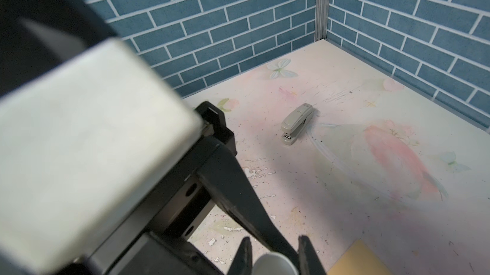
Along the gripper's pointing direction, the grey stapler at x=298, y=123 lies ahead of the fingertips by 13.3 in.
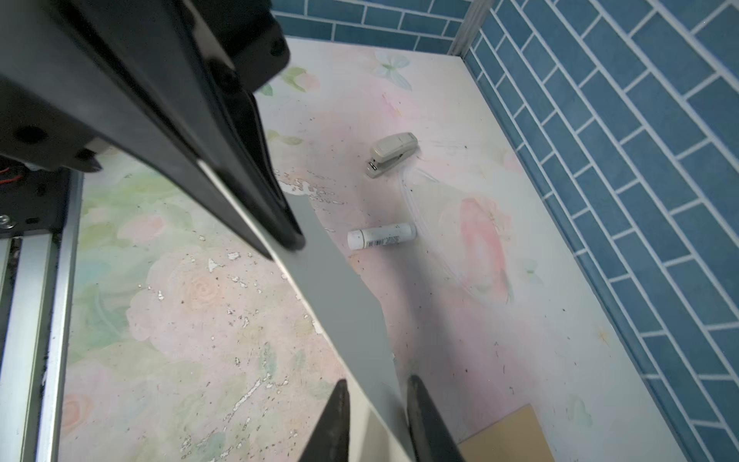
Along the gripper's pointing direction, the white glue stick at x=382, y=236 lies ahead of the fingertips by 10.4 in.
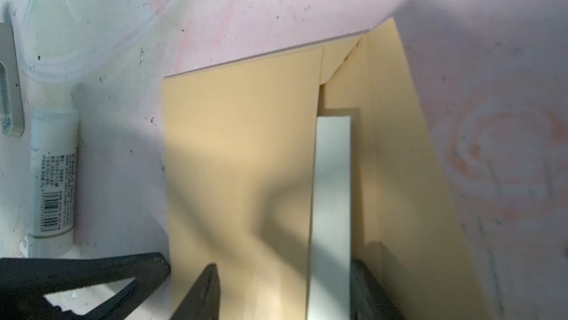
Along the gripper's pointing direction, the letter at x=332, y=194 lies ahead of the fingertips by 0.5 in.
